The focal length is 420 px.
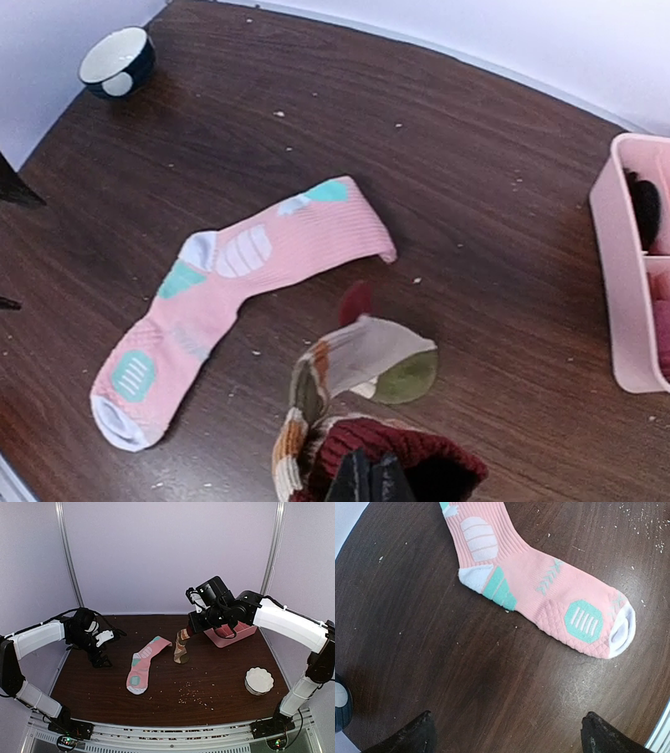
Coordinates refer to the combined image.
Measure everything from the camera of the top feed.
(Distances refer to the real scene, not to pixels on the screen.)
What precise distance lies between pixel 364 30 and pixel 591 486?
0.595m

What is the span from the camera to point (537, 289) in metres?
0.359

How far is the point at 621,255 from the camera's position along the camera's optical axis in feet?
1.010

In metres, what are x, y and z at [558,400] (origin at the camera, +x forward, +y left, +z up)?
(0.318, -0.194, -0.133)

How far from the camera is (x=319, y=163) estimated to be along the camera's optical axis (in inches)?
17.36

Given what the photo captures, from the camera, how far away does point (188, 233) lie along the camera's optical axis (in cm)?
42.8

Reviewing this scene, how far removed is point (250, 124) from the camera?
0.475 metres

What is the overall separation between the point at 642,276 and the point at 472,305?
0.152 m

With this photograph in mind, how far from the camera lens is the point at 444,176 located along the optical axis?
0.416 meters

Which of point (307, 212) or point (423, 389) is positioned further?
point (307, 212)

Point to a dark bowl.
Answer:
[119,59]

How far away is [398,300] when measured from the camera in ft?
1.221

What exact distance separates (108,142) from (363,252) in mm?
389

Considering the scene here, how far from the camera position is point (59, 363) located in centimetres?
38.8

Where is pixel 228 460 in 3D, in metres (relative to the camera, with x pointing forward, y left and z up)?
(0.335, 0.097, -0.184)

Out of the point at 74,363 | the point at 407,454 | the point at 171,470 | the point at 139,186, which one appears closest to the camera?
the point at 407,454

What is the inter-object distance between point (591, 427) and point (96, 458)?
1.551 feet

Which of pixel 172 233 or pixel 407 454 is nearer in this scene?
pixel 407 454
